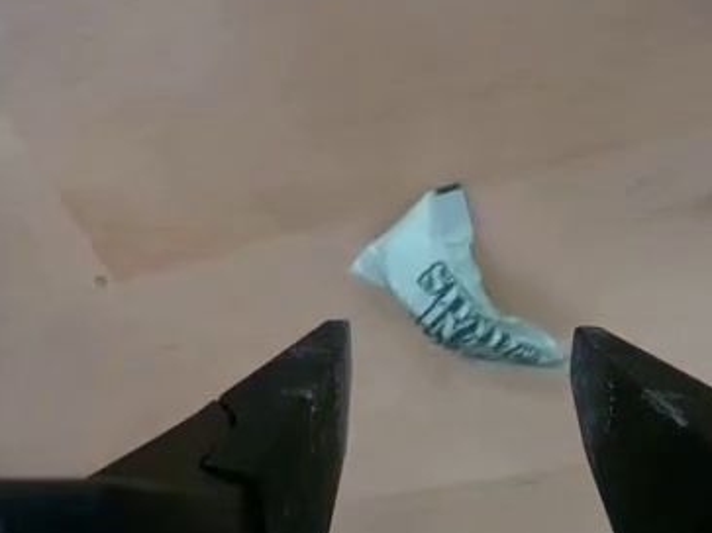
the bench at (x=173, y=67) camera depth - 130 mm
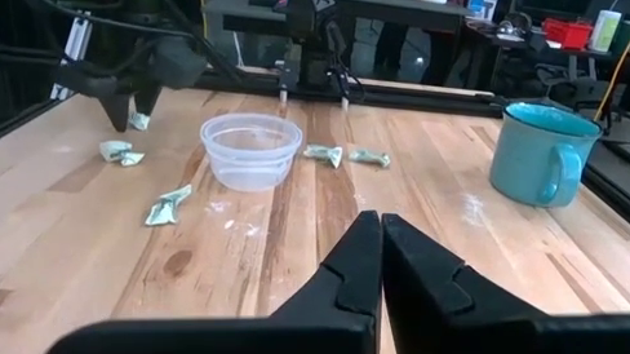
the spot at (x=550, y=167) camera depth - 440 mm
